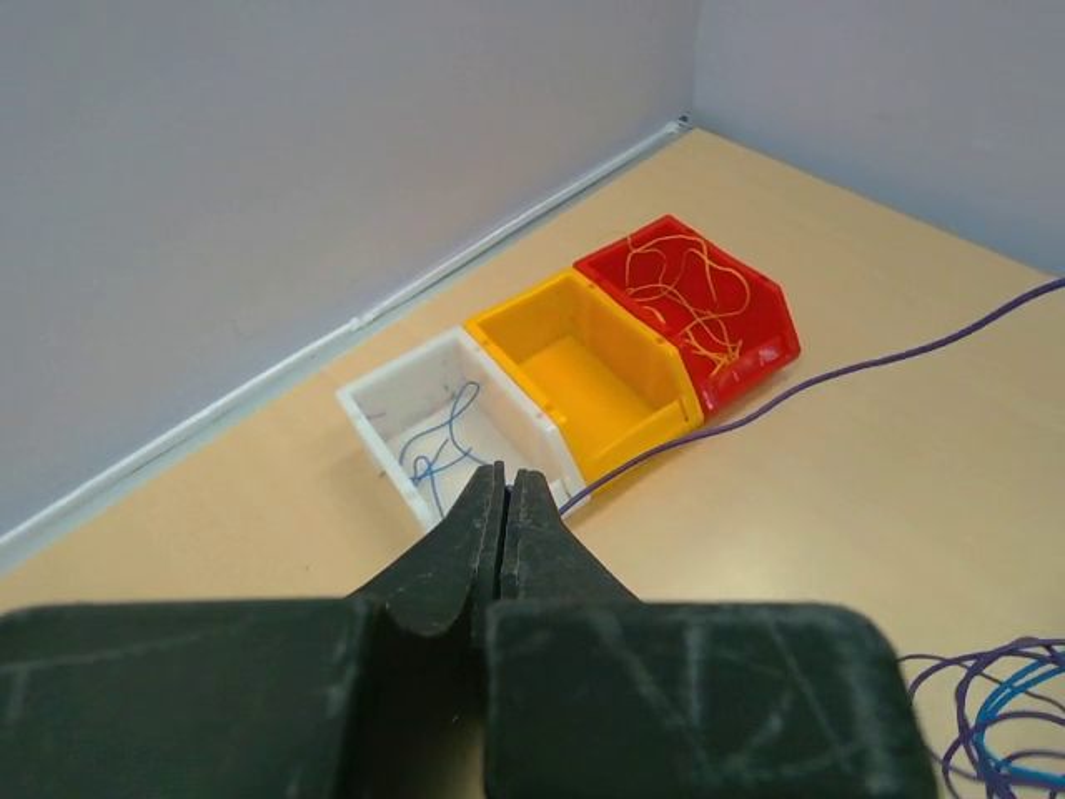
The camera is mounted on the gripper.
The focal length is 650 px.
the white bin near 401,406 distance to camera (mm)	560
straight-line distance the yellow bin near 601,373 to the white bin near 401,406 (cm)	19
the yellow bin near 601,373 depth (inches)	24
